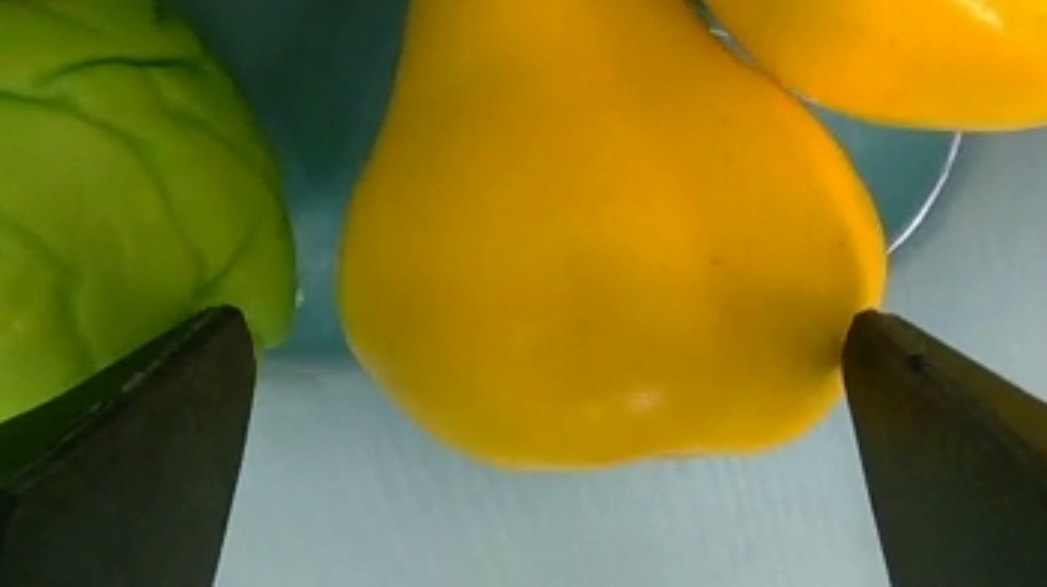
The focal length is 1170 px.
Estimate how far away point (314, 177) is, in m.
0.203
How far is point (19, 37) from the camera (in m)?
0.141
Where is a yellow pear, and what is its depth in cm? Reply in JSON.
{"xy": [615, 248], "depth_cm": 14.1}
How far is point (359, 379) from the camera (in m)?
0.215
